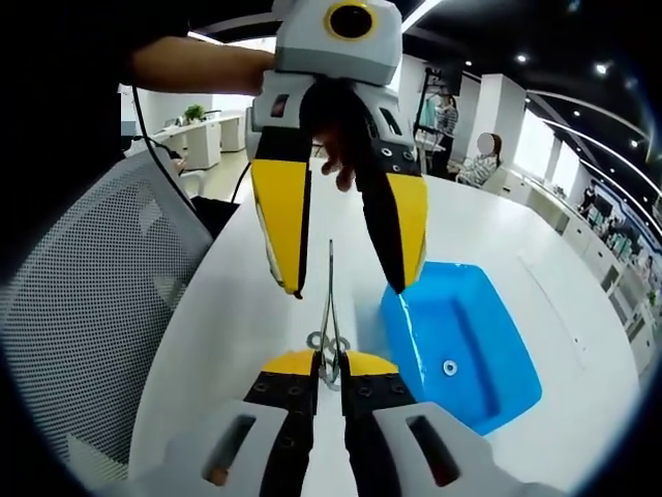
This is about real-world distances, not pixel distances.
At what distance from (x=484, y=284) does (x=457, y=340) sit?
0.223 feet

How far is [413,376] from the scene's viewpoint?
127 millimetres

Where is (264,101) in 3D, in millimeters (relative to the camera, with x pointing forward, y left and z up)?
(85, 33, 74)

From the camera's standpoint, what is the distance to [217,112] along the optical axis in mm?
3147

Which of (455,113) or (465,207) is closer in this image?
(465,207)

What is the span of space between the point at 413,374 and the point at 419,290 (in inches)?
4.31

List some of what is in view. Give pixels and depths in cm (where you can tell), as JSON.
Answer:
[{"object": "blue container", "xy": [476, 322], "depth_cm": 19.7}, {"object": "tweezers", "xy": [329, 300]}]

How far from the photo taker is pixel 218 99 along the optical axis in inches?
124.44

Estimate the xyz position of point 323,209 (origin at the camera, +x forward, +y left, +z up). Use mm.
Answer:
(382, 17, 77)

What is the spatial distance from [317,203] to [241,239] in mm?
166

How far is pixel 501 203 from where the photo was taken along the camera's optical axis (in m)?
0.649

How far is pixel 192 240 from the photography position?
24.8 centimetres

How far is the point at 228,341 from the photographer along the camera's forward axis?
0.169 meters

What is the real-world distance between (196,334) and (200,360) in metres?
0.028

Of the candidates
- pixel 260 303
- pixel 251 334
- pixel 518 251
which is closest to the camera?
pixel 251 334

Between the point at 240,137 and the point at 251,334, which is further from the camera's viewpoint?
the point at 240,137

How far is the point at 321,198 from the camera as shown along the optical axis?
421 mm

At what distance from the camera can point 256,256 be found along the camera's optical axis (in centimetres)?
26.5
